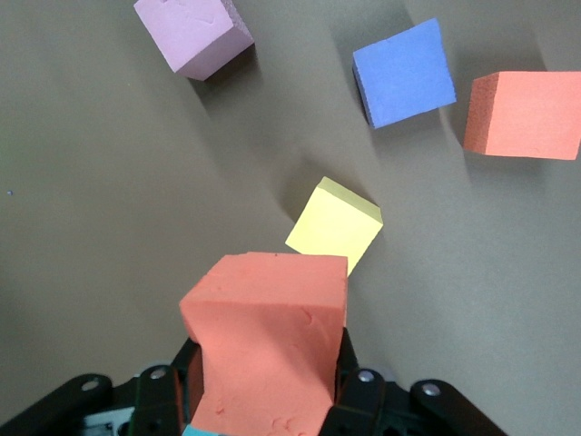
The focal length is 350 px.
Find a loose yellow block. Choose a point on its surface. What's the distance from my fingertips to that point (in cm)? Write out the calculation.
Where the fingertips would meet: pixel (271, 355), depth ≈ 16.4 cm
Loose yellow block: pixel (335, 227), depth ≈ 29.9 cm
Forward = object depth − fingertip depth = 29.9 − 16.4 = 13.5 cm
Right of the fingertips ≈ 4.6 cm
Down from the fingertips ≈ -5.8 cm
Total distance = √(forward² + right² + down²) = √(13.5² + 4.6² + (-5.8)²) = 15.4 cm
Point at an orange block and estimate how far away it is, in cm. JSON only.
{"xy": [270, 341], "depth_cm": 12.9}
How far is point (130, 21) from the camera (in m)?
0.339
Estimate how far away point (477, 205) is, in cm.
33.1
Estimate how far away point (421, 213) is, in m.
0.342
